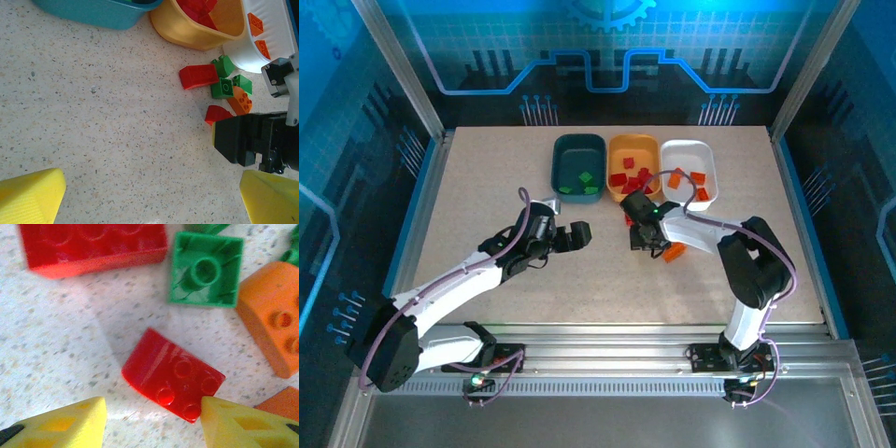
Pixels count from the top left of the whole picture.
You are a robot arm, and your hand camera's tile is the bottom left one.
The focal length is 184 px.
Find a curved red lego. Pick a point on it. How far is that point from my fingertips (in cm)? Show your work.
Where the fingertips would meet: pixel (152, 405), depth ~ 9.3 cm
Curved red lego: pixel (173, 373), depth ~ 9.3 cm
Ahead = object depth - fingertip depth = 9.3 - 9.3 = 0.0 cm
Right of the fingertips ~ 1.0 cm
Down from the fingertips ~ -1.6 cm
Straight-line distance = sqrt(ahead**2 + right**2 + down**2) = sqrt(0.0**2 + 1.0**2 + (-1.6)**2) = 1.9 cm
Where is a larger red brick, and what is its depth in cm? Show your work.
Pixel: (94, 245)
Edge pixels: (25, 251), (166, 251)
Size in the image = 166 - 25 = 141 px
Real size ~ 6.3 cm
Depth = focal length * real size / size in the image = 184 * 6.3 / 141 = 8.2 cm
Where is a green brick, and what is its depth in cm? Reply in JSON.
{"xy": [205, 270], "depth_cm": 9.1}
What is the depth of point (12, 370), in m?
0.11
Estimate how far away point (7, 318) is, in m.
0.10
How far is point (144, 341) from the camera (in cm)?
10.0
